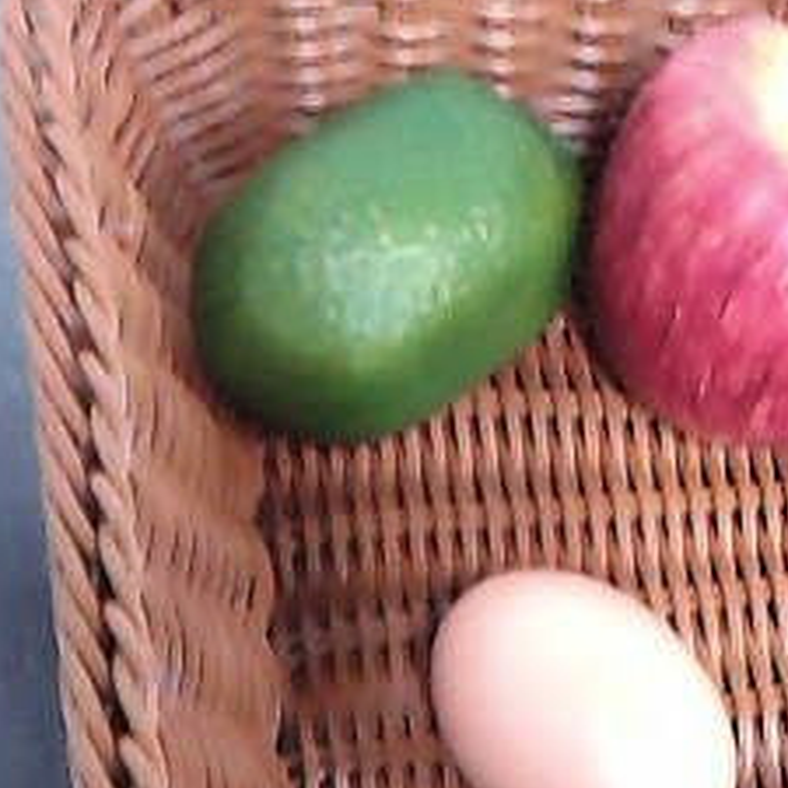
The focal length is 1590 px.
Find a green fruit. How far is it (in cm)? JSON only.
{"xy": [386, 260], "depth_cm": 27.0}
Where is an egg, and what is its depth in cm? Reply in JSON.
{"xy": [579, 716], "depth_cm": 26.2}
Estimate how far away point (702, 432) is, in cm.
31.1
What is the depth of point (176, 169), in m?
0.309
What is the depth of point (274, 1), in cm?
30.6
